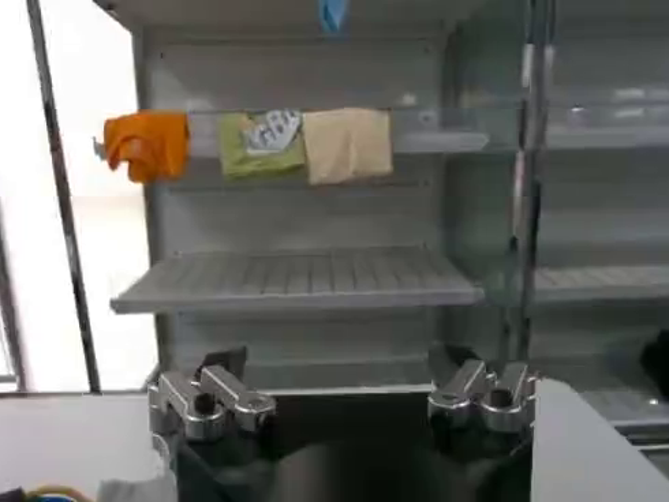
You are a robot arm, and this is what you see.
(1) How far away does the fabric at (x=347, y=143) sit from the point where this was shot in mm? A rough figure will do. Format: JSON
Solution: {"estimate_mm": 1009}
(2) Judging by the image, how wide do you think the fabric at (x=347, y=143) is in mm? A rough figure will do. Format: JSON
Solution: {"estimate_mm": 186}
